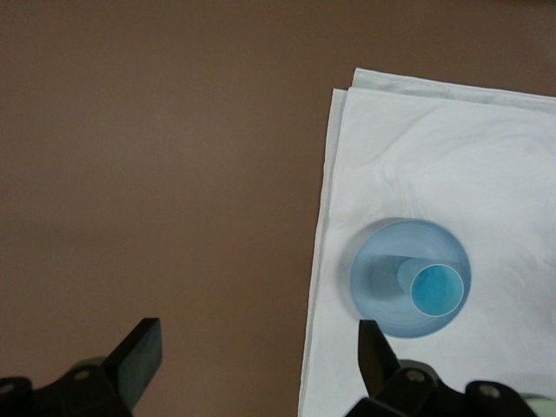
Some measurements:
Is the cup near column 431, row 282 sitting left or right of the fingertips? My answer: right.
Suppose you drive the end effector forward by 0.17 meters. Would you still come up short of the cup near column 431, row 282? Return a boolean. True
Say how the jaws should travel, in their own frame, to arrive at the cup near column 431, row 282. Go 0.247 meters right, 0.081 meters down and 0.359 meters forward.
